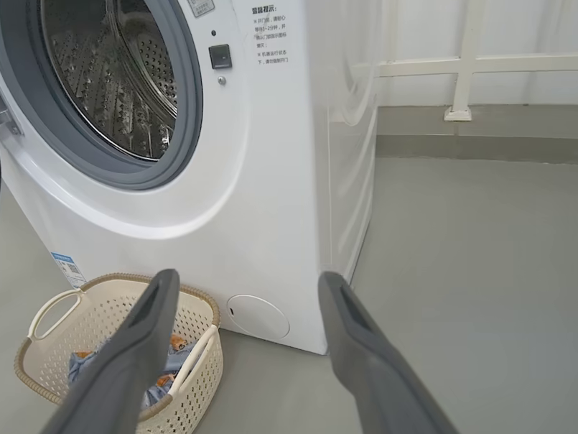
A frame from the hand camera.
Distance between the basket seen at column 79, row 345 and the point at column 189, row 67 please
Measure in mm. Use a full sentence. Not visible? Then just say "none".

The estimated distance from the point at column 189, row 67 to the basket seen at column 79, row 345 is 491 millimetres.

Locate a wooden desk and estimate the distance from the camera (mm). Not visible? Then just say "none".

none

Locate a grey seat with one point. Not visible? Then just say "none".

none

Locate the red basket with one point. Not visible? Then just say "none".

none

